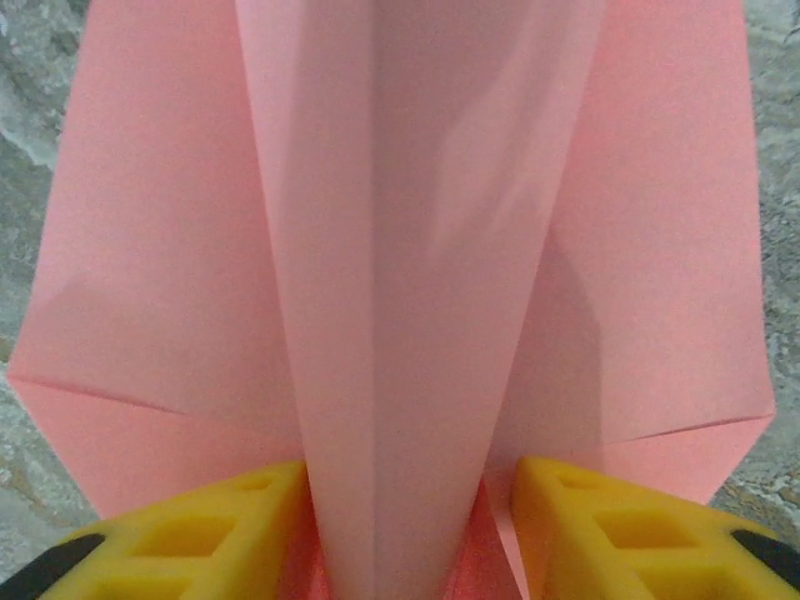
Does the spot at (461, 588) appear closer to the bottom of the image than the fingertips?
yes
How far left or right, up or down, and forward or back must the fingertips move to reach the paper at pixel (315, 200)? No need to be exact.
left: 1 centimetre, then up: 6 centimetres, then back: 1 centimetre
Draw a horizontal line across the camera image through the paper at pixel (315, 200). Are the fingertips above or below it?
below
